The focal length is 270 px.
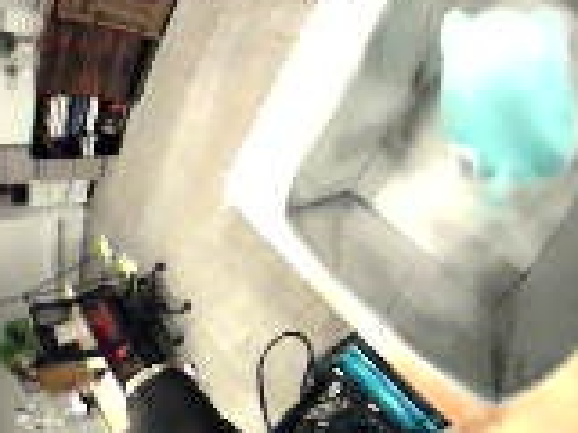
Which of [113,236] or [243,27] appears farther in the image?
[113,236]

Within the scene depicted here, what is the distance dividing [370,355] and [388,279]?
0.28 metres

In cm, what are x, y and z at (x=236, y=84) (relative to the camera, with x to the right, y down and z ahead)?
(-26.1, -68.9, 129.9)

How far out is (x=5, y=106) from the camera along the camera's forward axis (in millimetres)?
1200

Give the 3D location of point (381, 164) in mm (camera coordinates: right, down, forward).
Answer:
(108, -58, 310)

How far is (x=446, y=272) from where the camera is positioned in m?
0.28

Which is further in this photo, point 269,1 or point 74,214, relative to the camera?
point 74,214

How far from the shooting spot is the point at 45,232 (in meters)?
2.41

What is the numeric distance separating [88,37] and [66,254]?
9.436 feet

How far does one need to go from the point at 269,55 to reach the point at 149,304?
2.14 meters

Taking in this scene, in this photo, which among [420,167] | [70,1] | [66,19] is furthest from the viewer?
[66,19]

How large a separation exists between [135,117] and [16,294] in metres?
3.19

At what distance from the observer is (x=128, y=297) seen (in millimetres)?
2174

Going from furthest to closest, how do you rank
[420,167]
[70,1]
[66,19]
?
[66,19] → [70,1] → [420,167]

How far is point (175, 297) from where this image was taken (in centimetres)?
195.7

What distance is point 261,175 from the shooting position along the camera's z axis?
16.01 inches

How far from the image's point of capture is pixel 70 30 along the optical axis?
1.10 m

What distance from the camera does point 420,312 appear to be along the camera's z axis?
214 millimetres

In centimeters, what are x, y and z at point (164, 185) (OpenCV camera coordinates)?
(-88.2, -20.3, 180.1)

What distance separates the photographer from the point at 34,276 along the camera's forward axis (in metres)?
2.63

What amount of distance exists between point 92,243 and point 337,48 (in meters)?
3.60

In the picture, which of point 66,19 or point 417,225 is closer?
point 417,225

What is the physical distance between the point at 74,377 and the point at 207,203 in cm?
210.7
